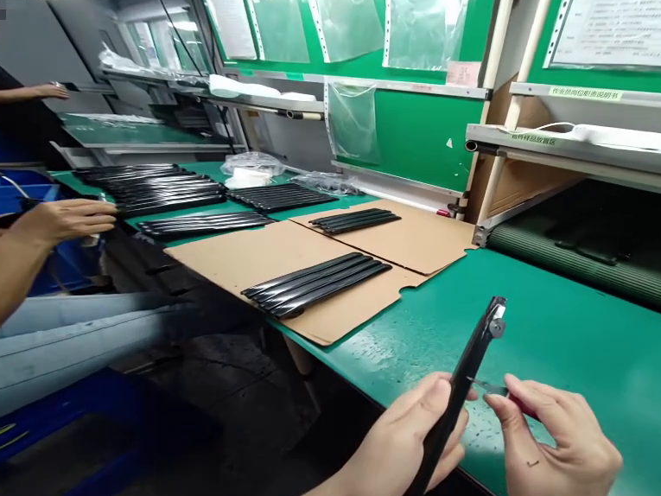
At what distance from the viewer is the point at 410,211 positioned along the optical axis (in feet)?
2.990

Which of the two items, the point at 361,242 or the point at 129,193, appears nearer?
the point at 361,242

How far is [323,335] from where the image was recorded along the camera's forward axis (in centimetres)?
44.5

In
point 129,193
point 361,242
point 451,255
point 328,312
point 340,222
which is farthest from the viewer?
point 129,193

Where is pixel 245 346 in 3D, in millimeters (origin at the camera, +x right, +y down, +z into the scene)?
(-371, 641, 1636)

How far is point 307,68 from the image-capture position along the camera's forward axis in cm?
98.3

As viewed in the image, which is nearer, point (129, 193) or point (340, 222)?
point (340, 222)

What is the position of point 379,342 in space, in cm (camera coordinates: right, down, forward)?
(6.8, 18.7, 41.6)

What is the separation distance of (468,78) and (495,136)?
11.10 inches

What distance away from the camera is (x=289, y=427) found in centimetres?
117.0

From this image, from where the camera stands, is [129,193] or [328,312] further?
[129,193]

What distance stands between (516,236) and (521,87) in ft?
1.389

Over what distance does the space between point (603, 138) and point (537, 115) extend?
12.19 inches

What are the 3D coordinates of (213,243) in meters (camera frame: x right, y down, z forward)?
(-0.237, -0.014, 0.790)

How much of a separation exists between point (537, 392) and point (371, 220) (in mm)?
720

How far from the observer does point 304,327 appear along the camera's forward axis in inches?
18.73

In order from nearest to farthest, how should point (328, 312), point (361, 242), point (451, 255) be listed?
point (328, 312) → point (451, 255) → point (361, 242)

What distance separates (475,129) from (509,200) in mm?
297

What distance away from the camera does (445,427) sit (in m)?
0.186

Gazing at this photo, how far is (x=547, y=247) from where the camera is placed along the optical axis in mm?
487

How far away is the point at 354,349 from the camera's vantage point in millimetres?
417

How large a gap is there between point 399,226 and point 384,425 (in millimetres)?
665

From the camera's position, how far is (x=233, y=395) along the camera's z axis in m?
1.359
